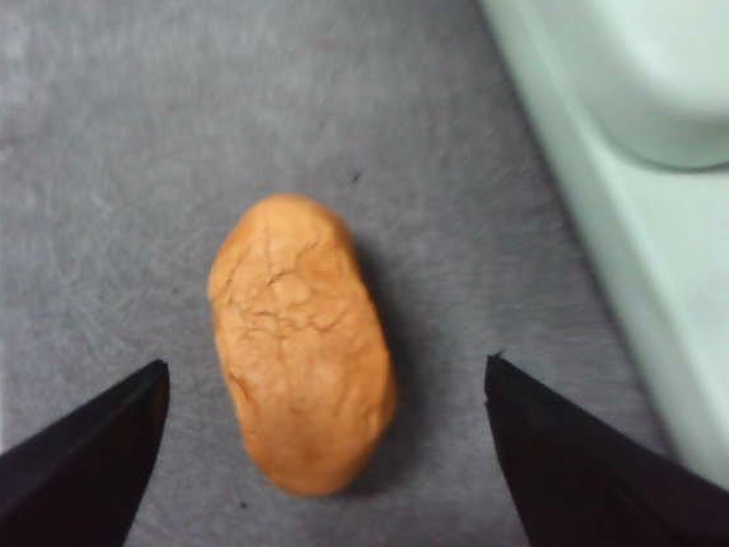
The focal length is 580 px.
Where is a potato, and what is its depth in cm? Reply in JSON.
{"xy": [301, 341], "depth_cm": 16.4}
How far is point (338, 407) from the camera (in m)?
0.157
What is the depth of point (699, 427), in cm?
15.5
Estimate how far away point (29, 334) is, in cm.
21.1
